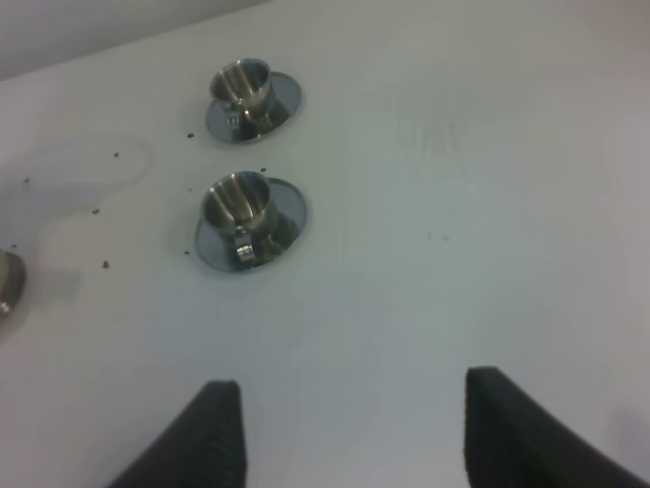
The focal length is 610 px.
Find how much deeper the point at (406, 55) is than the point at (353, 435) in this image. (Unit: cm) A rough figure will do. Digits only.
22
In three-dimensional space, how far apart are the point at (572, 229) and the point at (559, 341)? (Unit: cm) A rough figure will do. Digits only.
9
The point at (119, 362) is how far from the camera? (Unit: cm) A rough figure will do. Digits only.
46
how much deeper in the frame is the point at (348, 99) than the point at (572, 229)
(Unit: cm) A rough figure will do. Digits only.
15
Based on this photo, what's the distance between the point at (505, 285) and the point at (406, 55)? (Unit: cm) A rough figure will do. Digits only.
28
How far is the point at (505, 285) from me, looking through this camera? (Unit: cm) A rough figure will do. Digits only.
42
